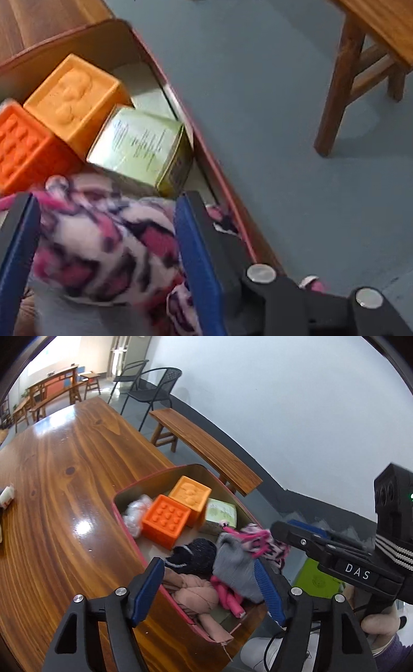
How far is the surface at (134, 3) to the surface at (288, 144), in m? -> 0.82
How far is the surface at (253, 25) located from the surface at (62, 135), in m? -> 1.18
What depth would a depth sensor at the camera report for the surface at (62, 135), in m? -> 0.23
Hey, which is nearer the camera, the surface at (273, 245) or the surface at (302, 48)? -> surface at (273, 245)
